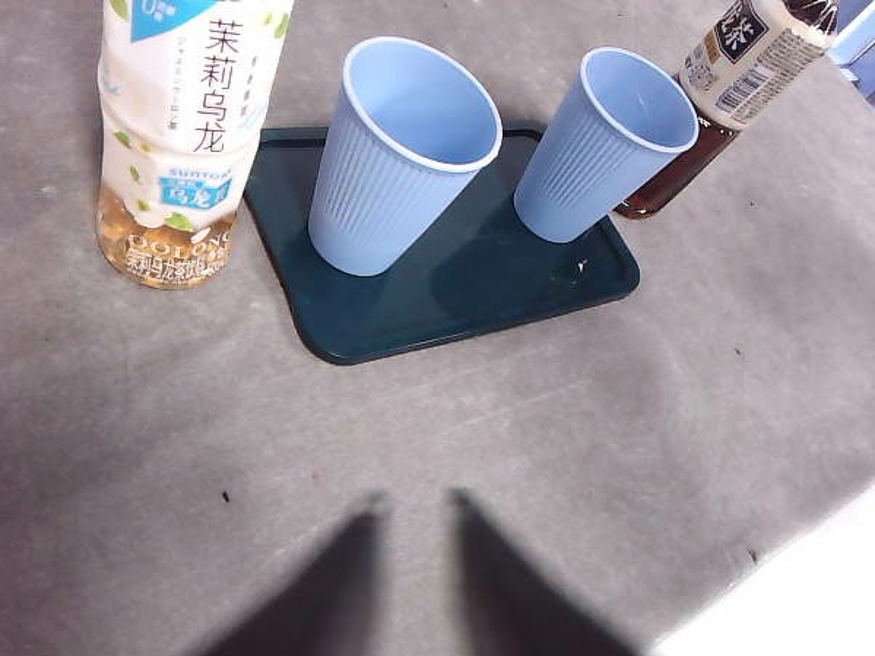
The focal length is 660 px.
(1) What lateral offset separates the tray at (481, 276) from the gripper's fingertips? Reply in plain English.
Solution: Something like 1.6 in to the right.
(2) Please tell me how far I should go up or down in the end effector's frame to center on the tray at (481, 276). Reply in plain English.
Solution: Move 1.3 in down.
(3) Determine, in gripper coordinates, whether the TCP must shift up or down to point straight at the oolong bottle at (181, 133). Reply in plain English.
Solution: The gripper should go up.
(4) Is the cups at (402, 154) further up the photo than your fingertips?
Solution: Yes.
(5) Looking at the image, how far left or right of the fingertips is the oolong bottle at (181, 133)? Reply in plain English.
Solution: 3.5 in to the left.
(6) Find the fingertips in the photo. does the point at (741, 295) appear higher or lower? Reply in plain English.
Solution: In the photo, the point at (741, 295) appears higher than the fingertips.
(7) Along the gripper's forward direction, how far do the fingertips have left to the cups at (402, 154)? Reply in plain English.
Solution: 7.9 in or so.
